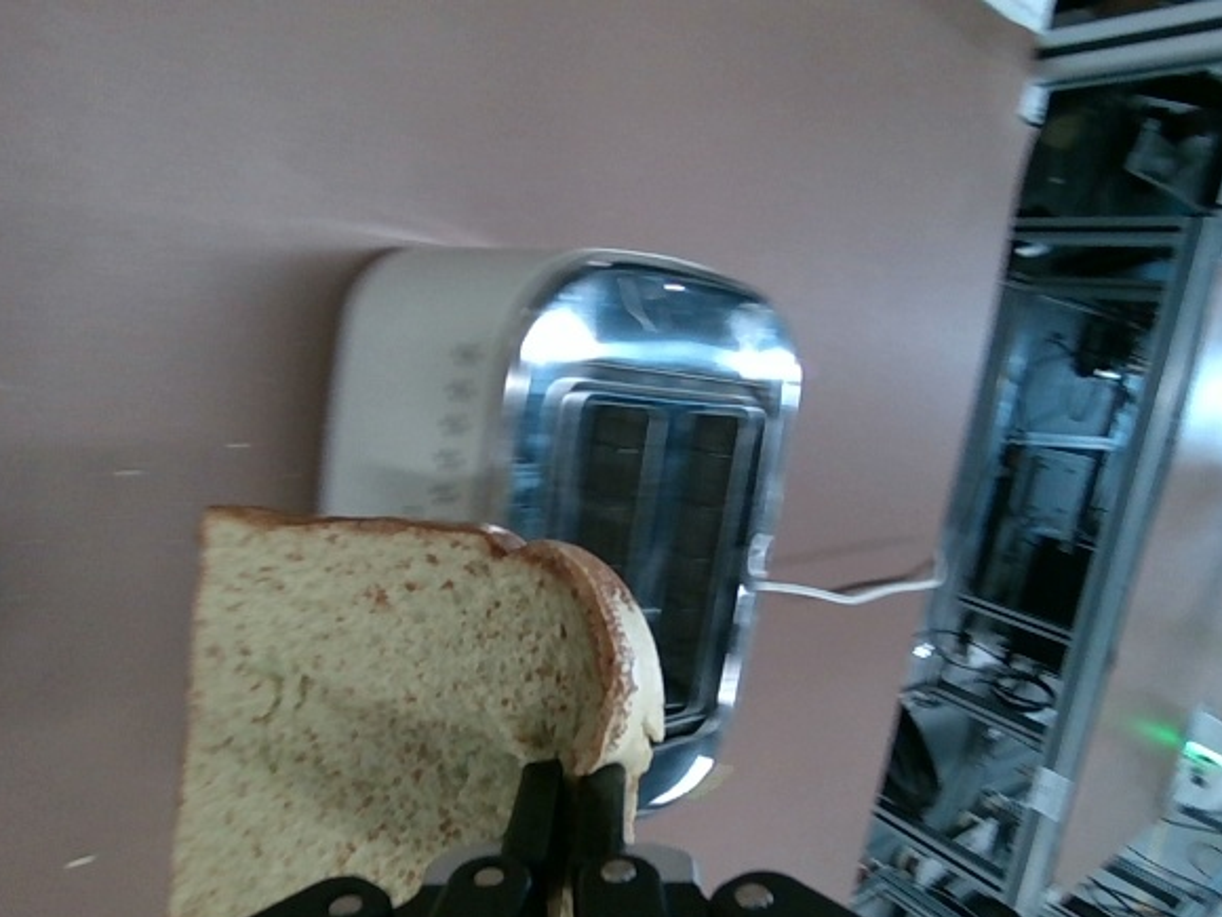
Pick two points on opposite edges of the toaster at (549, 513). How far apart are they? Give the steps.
True span ~ 22.0 cm
Endpoints: (324, 472), (767, 554)
Span in the image = sqrt((767 - 324)**2 + (554 - 472)**2) = 451 px
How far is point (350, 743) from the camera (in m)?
0.169
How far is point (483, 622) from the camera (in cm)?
16.4
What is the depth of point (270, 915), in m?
0.106
